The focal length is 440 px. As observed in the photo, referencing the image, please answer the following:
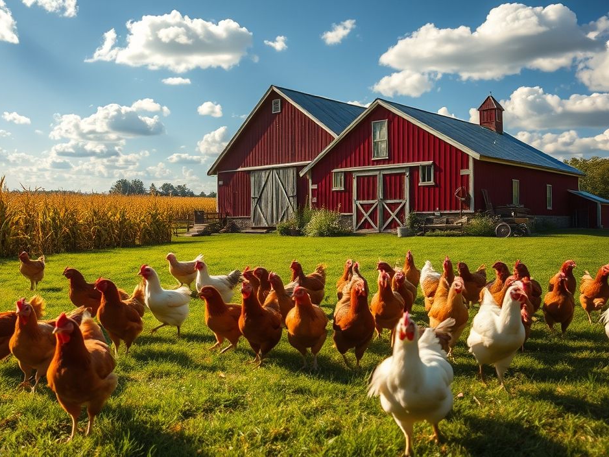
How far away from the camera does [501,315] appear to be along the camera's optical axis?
4179 millimetres

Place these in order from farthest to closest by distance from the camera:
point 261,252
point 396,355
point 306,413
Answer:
point 261,252 → point 306,413 → point 396,355

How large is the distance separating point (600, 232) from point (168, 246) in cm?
2309

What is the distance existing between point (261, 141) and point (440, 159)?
12892 mm

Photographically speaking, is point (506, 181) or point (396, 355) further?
point (506, 181)

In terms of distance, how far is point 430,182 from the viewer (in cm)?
2227

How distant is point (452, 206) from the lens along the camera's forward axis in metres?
21.8

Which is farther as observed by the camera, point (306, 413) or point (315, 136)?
point (315, 136)

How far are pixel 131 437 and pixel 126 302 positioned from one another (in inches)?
104

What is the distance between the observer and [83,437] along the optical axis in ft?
11.3

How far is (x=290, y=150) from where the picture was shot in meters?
28.7

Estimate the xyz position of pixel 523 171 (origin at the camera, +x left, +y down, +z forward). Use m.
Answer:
(-12.72, -3.30, 25.53)

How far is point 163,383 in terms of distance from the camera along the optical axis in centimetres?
438

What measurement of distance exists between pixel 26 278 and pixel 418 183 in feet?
58.6

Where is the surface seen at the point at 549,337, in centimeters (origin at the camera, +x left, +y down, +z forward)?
(-321, 143, 578)

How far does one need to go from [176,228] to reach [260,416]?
78.7 ft

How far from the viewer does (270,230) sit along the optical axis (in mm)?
29101

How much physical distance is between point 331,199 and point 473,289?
63.7 ft

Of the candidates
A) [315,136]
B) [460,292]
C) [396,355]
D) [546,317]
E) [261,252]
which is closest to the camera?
[396,355]

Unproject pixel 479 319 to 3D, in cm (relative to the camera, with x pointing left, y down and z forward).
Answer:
(-177, 91, 444)

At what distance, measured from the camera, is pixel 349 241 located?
1913 centimetres

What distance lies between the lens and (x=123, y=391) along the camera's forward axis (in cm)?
425
